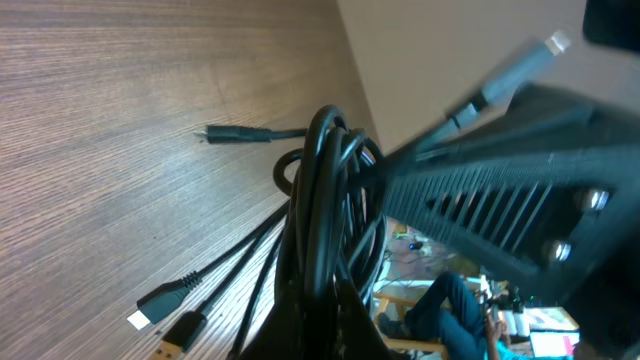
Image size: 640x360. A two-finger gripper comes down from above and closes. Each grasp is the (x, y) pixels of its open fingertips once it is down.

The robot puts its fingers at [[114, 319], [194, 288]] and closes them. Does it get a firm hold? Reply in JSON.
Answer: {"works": true}

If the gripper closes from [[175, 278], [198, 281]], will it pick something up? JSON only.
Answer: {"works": false, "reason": "too_narrow"}

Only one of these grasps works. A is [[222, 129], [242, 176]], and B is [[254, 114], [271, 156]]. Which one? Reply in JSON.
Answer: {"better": "B", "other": "slips"}

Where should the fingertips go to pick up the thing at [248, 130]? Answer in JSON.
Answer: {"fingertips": [[252, 116], [263, 155]]}

